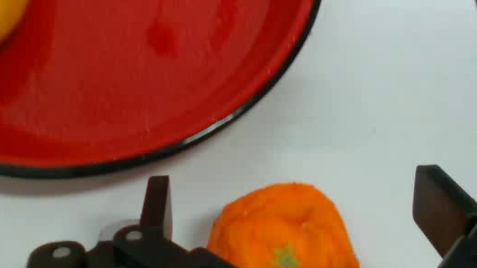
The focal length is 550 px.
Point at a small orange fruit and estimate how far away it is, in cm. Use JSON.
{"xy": [283, 229], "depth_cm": 19.0}
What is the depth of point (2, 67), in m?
0.27
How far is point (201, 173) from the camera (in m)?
0.25
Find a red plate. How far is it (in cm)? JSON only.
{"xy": [171, 12], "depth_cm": 28.7}
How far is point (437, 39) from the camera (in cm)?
28.7
